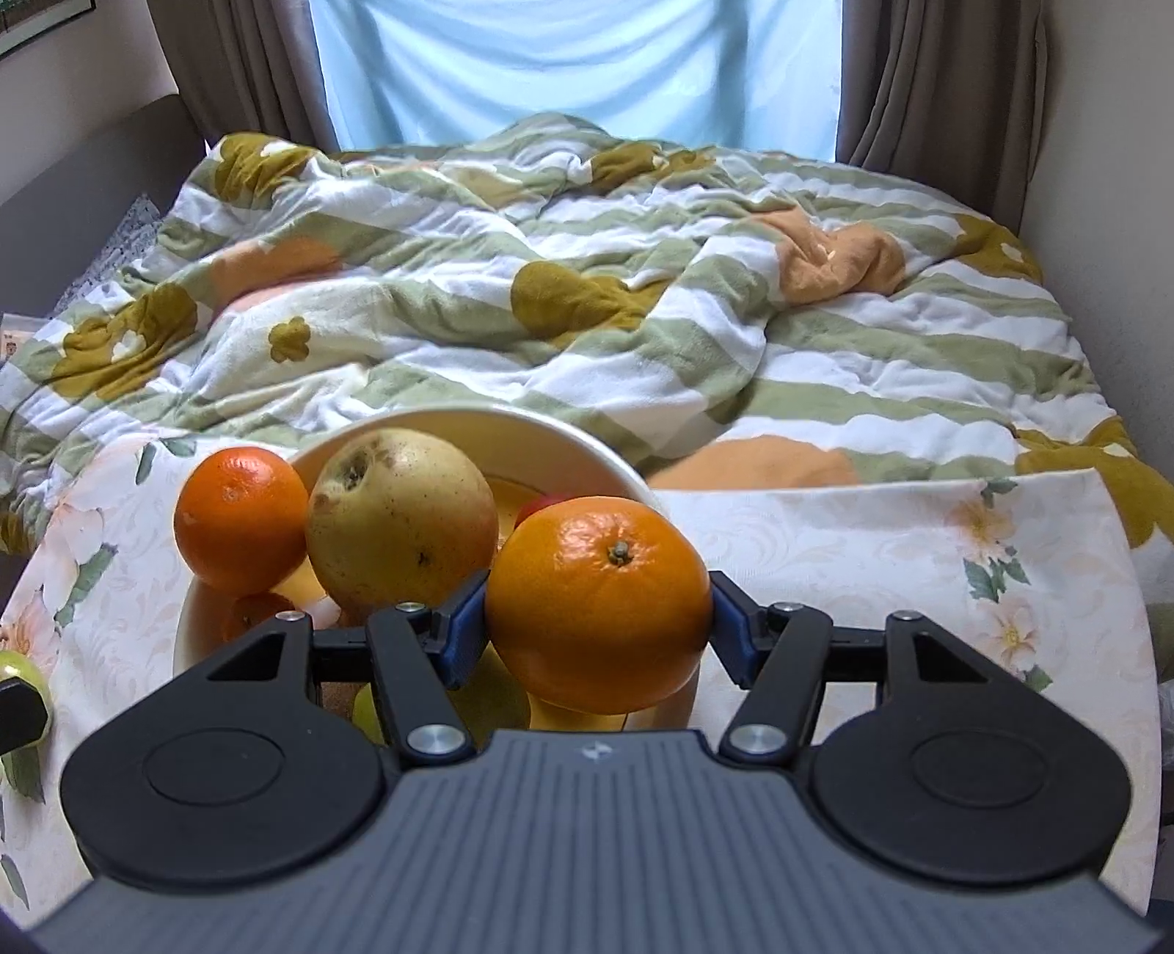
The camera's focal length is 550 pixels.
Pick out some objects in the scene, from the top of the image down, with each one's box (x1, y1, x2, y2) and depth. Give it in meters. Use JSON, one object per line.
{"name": "brown curtain", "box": [836, 0, 1046, 230], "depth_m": 0.779}
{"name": "light blue curtain", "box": [310, 0, 842, 159], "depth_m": 1.010}
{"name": "striped floral comforter", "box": [0, 114, 1174, 643], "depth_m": 0.519}
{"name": "white bowl", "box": [173, 403, 696, 724], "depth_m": 0.220}
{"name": "green fruit", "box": [305, 429, 499, 619], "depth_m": 0.160}

